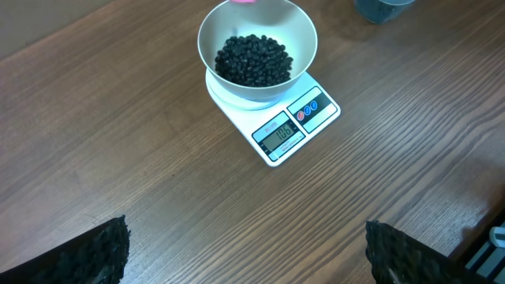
[request] By how much, and which way, is the bowl at x=272, y=18 off to the side of the gripper? Use centimeters. A rough figure will do. Just the number. Use signs: + is left.
[reply] -3
[request] By how much, and which way, is the small white scale at x=279, y=123 off to the side of the gripper? Use centimeters. A rough figure will do. Just the number. Count left as positive.
[reply] -4
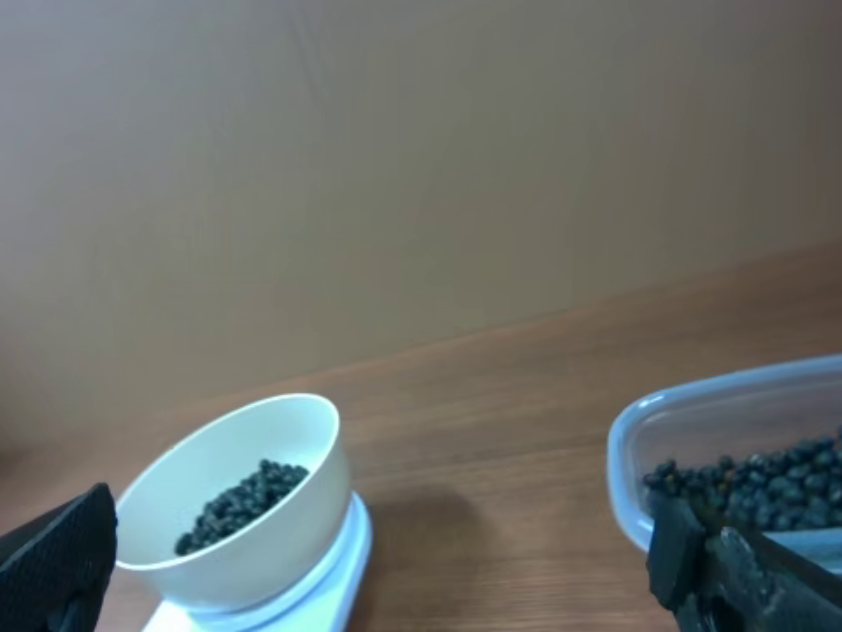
[request] By how much, and which way, is the white bowl at x=216, y=580 off to the side of the gripper? Use centimeters. A rough figure will do. Just the number. Count left as positive.
[reply] 10
[request] By how much, and which way, is the scale at x=311, y=606 off to the side of the gripper? Use centimeters. A rough figure will do. Just the number. Count left as positive.
[reply] 5
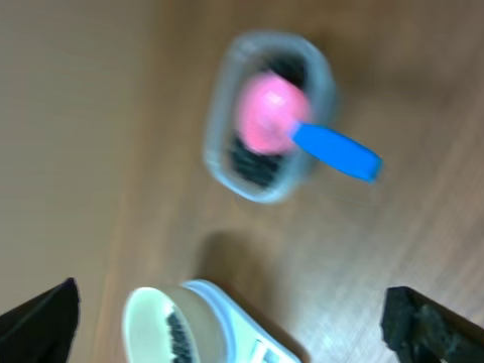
[request] By how much, and which way, is the pink scoop at x=273, y=102 off to the side of the gripper? Use centimeters. A rough figure will do. Just the number. Count left as positive.
[reply] -4
